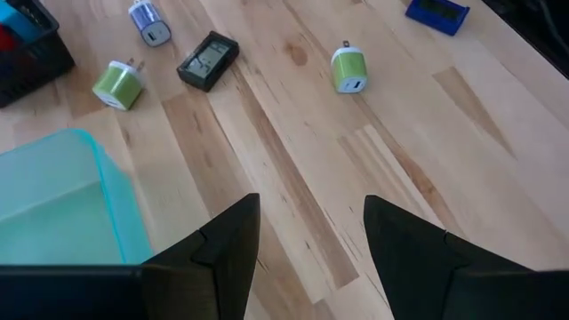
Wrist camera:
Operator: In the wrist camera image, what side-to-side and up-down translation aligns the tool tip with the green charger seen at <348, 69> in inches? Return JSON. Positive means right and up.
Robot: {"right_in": 1.9, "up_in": 1.8}
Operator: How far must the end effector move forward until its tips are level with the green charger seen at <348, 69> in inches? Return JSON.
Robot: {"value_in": 7.6}
